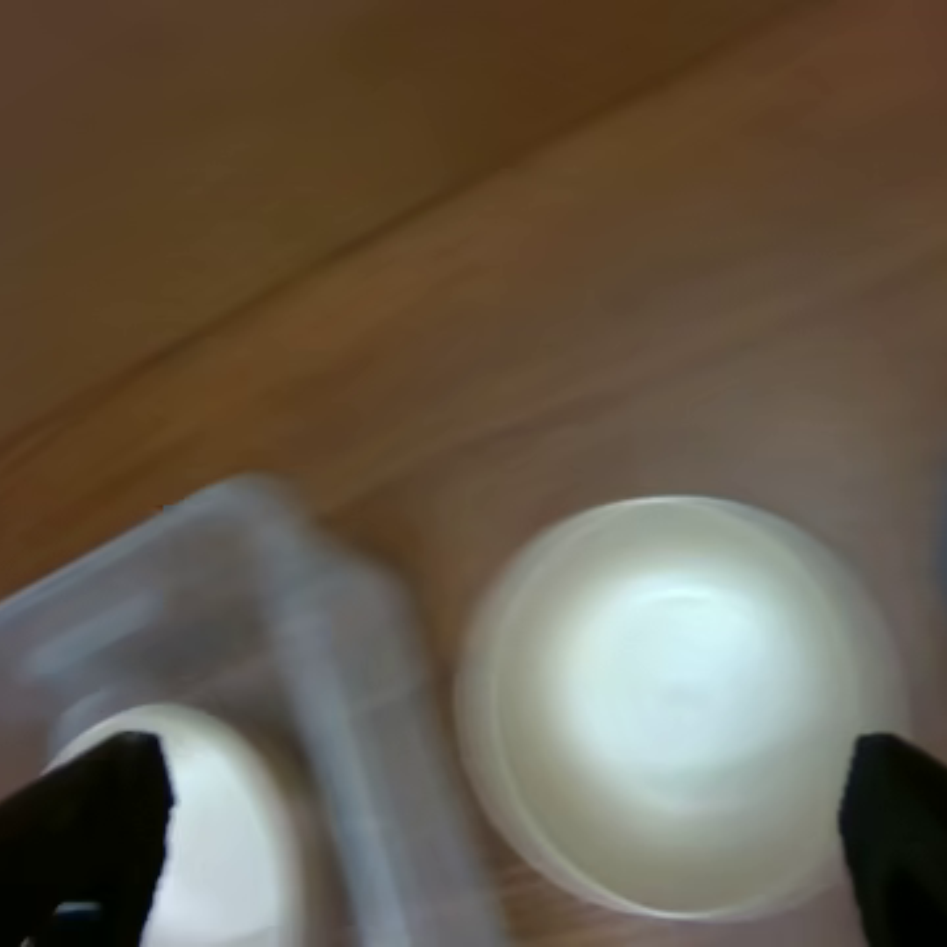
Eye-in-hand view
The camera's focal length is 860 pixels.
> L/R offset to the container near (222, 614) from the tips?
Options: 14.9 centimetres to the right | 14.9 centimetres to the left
14.9 centimetres to the left
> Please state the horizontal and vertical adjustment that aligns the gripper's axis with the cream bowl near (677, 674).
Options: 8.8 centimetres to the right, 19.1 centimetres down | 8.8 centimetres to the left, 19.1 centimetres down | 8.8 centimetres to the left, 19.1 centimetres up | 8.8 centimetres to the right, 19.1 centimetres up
8.8 centimetres to the right, 19.1 centimetres down
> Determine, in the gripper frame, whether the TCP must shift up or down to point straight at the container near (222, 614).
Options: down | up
down
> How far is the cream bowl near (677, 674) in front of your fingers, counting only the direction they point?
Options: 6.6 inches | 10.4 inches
10.4 inches
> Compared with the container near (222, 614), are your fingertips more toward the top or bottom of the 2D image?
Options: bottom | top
bottom
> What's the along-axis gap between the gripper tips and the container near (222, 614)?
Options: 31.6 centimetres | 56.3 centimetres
31.6 centimetres
